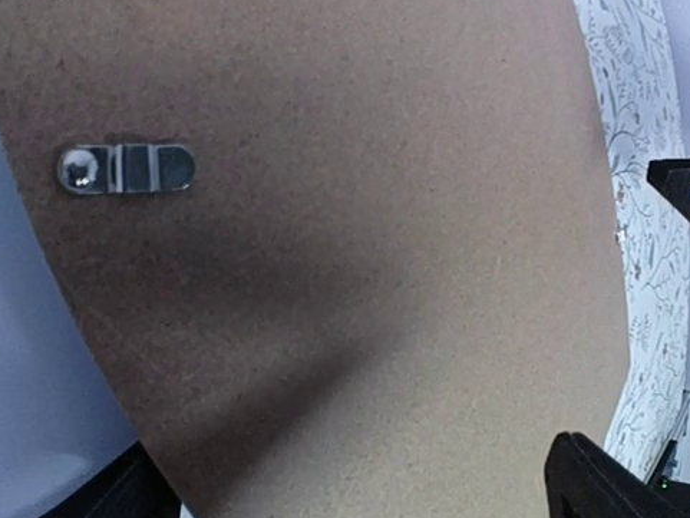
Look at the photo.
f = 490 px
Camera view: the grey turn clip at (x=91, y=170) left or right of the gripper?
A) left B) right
A

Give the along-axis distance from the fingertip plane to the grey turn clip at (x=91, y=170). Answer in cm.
1.7 centimeters

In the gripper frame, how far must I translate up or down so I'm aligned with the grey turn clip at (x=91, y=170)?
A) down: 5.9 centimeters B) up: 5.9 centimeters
B

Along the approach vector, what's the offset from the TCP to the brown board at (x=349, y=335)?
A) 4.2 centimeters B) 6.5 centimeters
A

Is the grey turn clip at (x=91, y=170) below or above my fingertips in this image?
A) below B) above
B

